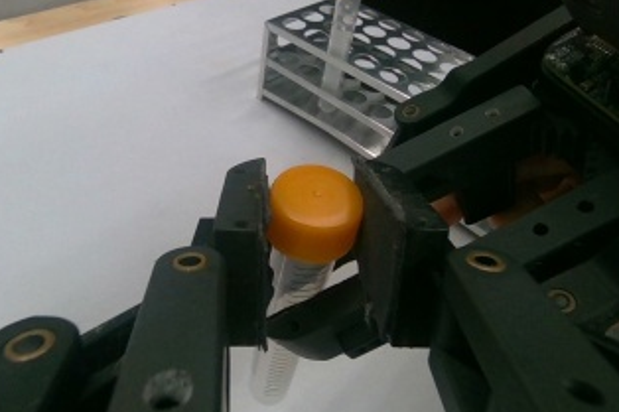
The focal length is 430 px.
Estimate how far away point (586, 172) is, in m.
0.108
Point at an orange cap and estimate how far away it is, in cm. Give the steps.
Pixel: (314, 194)
Endpoints: (313, 263), (318, 166)
Size in pixels = √((318 − 313)² + (263 − 166)²) = 97 px
True size ≈ 2.3 cm
Distance = focal length × true size / size in pixels = 430 × 2.3 / 97 = 10.2 cm
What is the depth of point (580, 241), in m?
0.094
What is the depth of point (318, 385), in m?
0.216
